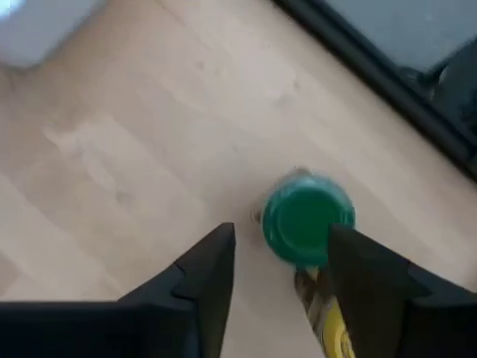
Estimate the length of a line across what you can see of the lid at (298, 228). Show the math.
True span: about 4.2 cm
Endpoints: (279, 256), (332, 182)
Apparent span = sqrt((332 - 279)^2 + (256 - 182)^2) = 91 px
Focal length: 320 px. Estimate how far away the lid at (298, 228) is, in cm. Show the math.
Distance = focal length * true span / apparent span = 320 * 4.2 / 91 = 14.8 cm
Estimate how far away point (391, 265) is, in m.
0.075
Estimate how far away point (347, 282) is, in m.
0.089
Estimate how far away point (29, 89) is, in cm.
26.1
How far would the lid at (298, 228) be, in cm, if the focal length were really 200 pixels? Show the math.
Distance = focal length * true span / apparent span = 200 * 4.2 / 91 = 9.2 cm
